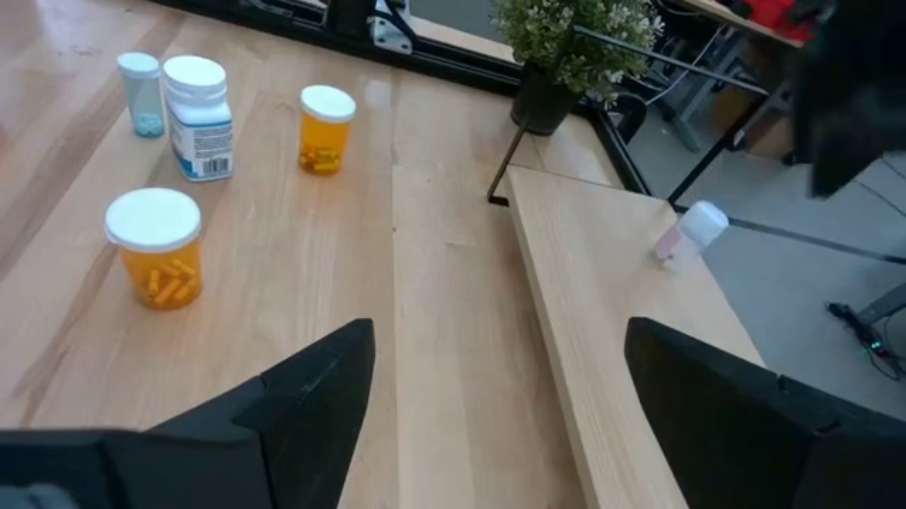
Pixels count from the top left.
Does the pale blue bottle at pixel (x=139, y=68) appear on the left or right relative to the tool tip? That's left.
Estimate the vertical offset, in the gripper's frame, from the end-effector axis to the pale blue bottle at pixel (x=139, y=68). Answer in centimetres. The TCP, moving up or down in the tool frame to center on the pale blue bottle at pixel (x=139, y=68), needs to go 6.8 cm up.
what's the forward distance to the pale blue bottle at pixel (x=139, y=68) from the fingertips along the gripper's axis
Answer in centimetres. The pale blue bottle at pixel (x=139, y=68) is 27.2 cm ahead.
